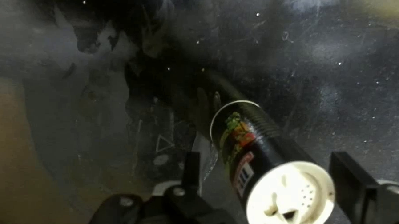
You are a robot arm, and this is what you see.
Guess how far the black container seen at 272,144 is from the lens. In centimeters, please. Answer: 15.2
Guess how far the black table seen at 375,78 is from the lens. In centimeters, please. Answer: 22.0
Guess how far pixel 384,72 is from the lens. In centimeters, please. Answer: 22.0
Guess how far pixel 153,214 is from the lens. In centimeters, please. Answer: 11.4
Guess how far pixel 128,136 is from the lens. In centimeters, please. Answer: 20.1
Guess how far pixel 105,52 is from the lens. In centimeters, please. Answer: 18.1
